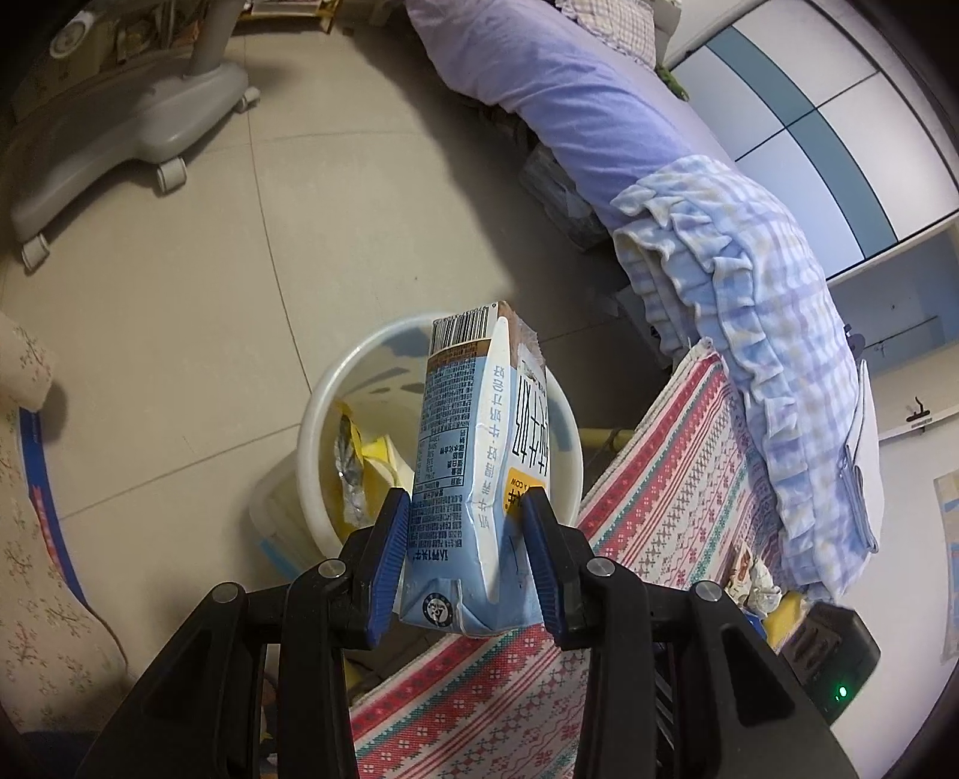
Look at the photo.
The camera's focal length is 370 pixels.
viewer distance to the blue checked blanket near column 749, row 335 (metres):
0.350
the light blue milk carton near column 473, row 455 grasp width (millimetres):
42
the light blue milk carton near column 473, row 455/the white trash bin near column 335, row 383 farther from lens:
white trash bin
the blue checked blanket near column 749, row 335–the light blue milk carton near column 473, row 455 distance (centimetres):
43.3
